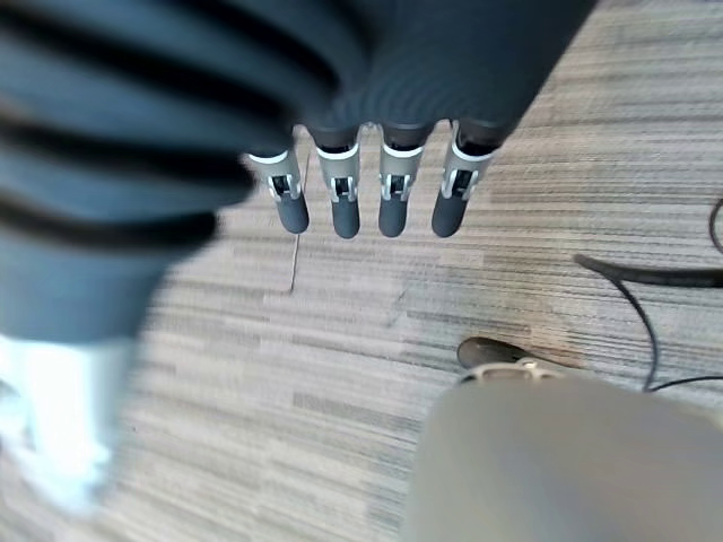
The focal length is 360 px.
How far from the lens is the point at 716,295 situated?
18.10 inches

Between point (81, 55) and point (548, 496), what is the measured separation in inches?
8.14

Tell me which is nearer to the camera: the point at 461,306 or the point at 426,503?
the point at 426,503

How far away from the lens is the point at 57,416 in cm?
13.4

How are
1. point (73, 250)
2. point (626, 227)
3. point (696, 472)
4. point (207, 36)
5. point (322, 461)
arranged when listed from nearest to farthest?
point (207, 36) < point (73, 250) < point (696, 472) < point (626, 227) < point (322, 461)

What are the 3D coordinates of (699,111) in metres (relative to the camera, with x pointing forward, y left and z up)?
(0.488, -0.495, 0.247)

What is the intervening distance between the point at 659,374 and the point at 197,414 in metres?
0.749

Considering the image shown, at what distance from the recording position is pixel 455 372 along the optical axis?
568 mm

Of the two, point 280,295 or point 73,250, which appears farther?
point 280,295

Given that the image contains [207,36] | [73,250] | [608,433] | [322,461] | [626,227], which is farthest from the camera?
[322,461]

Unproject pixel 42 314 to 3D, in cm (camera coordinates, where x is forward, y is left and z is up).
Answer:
(10.1, 8.5, -0.7)

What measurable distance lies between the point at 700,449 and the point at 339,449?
0.518m

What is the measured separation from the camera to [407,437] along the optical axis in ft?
1.903

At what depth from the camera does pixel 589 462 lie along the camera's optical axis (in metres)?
0.167

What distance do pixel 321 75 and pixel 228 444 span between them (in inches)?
28.46

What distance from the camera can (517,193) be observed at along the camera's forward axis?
0.551 m

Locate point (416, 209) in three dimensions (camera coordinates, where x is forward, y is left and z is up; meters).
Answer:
(0.599, -0.121, 0.133)

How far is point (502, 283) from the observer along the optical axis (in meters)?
0.554

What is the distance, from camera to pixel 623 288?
502mm

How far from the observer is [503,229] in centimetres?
55.6

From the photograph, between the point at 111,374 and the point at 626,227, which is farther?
the point at 626,227

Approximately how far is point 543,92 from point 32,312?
0.665m

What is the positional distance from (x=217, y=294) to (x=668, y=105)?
77.4 centimetres
